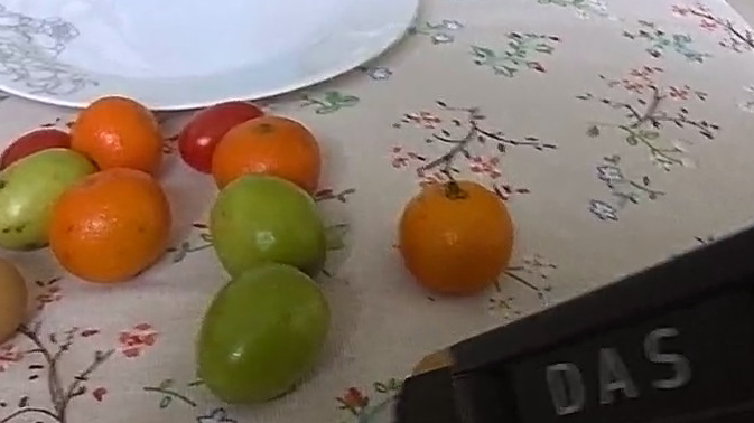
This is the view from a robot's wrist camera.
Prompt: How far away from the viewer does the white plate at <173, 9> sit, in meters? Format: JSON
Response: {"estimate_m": 0.35}

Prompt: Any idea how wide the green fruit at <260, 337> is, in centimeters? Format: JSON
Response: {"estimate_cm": 3}

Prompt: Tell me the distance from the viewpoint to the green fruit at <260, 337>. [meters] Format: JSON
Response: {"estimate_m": 0.19}

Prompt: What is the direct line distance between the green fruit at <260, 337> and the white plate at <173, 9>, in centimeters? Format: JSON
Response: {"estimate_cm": 22}

